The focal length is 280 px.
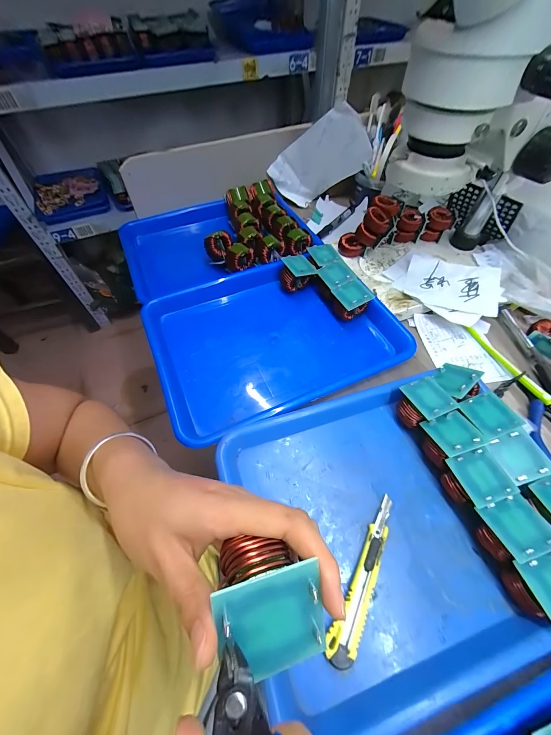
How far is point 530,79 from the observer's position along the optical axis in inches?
10.01

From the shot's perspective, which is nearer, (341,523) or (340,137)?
(341,523)

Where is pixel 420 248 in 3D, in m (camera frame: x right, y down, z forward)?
(0.259, -0.213, 0.505)

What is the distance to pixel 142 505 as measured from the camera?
15.2 cm

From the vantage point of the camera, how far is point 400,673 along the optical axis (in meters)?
0.224

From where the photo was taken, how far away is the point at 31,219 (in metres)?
1.029

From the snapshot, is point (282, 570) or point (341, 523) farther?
point (341, 523)

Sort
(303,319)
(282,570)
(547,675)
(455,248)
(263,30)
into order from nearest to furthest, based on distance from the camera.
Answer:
1. (282,570)
2. (547,675)
3. (303,319)
4. (455,248)
5. (263,30)

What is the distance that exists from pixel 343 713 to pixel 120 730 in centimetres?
16.2

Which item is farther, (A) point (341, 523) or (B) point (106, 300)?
(B) point (106, 300)

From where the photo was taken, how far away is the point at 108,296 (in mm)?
1311

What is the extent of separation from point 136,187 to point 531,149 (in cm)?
97.2

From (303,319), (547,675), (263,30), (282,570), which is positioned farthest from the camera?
(263,30)

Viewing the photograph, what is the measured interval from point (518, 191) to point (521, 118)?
173 mm

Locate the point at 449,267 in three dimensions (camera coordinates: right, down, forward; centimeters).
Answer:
(28.3, -16.3, 45.9)

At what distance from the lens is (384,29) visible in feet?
3.987

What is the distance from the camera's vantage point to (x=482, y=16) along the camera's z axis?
22.6cm

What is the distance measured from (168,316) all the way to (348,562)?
398 mm

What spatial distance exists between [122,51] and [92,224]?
549 mm

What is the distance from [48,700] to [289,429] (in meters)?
0.246

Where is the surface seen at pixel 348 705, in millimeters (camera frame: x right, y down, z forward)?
(55, 254, 212)

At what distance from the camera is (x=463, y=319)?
41.3 cm

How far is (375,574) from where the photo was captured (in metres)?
0.255
